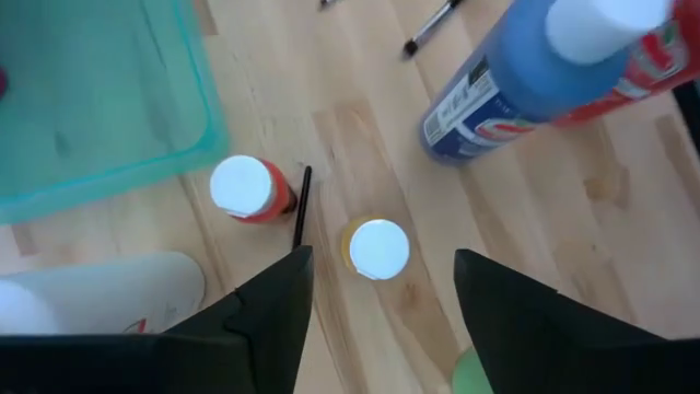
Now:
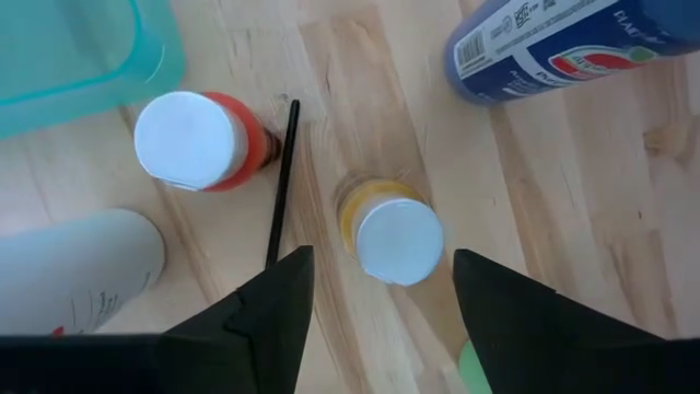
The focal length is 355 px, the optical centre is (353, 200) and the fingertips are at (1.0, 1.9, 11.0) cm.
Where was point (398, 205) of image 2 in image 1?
[379, 223]
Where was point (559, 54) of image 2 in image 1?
[479, 124]
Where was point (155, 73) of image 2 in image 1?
[213, 149]
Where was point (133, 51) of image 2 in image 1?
[205, 133]
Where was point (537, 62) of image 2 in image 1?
[470, 131]
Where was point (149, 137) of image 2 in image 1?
[220, 182]
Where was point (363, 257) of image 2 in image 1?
[355, 262]
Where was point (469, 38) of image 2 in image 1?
[431, 117]
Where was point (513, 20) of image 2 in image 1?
[451, 104]
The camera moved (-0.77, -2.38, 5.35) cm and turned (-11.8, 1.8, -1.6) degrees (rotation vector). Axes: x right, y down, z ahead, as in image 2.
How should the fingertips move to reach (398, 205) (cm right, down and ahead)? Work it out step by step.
Same point in image 1: (379, 223)
Lens distortion: small
Corrected for the turn = (379, 223) rotated by (11.8, -1.8, 1.6) degrees = (368, 150)
Shift in y = 150 - 205 = -55 px
Pixels from centre = 150 - 200 = -50 px
Depth = (focal length * move down - pixels from centre * move ahead) / shift = (355 * (-2.38) - (-50) * 5.35) / (-55) = (-844.9 - (-267.5)) / (-55) = -577.4 / (-55) = 10.5 cm
Right of the camera = (x - centre x) * depth / focal length = (398 - 353) * 10.5 / 355 = 1.3 cm
Down from the camera = (y - centre y) * depth / focal length = (205 - 200) * 10.5 / 355 = 0.1 cm
From the fingertips = (right, down, depth) - fingertips = (1.3, 0.1, 10.5) - (1.0, 1.9, 11.0) = (0.3, -1.8, -0.5) cm
If I closed now, would that point be between the fingertips? no
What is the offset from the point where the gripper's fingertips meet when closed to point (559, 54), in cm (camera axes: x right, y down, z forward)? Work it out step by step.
Same point in image 1: (479, 124)
Lens distortion: small
Corrected for the turn = (479, 124) rotated by (11.8, -1.8, 1.6) degrees = (478, 48)
Shift in x = 478 - 559 = -81 px
Pixels from centre = 478 - 353 = 125 px
Depth = (focal length * move right - pixels from centre * move ahead) / shift = (355 * (-0.77) - 125 * 5.35) / (-81) = (-273.35 - 668.75) / (-81) = -942.1 / (-81) = 11.6 cm
Right of the camera = (x - centre x) * depth / focal length = (559 - 353) * 11.6 / 355 = 6.7 cm
Down from the camera = (y - centre y) * depth / focal length = (54 - 200) * 11.6 / 355 = -4.8 cm
From the fingertips = (right, down, depth) - fingertips = (6.7, -4.8, 11.6) - (1.0, 1.9, 11.0) = (5.7, -6.7, 0.6) cm
If I closed now, would that point be between the fingertips? no
